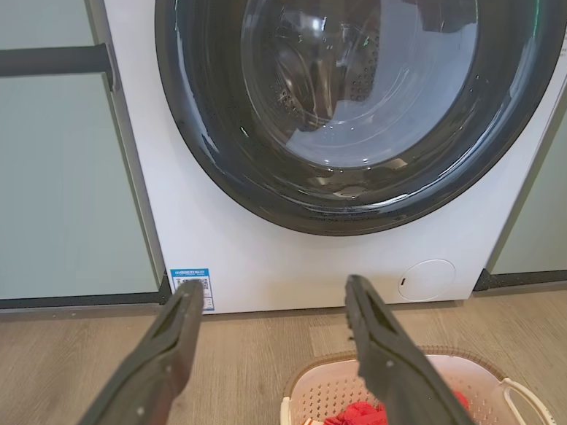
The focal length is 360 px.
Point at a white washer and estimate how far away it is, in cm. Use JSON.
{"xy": [342, 110], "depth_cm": 50.6}
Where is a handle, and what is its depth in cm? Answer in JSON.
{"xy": [508, 382], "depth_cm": 44.1}
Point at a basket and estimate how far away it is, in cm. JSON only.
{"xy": [326, 387], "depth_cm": 50.9}
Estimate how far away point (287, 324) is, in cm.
72.6
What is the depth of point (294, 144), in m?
0.522
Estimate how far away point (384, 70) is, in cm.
47.9
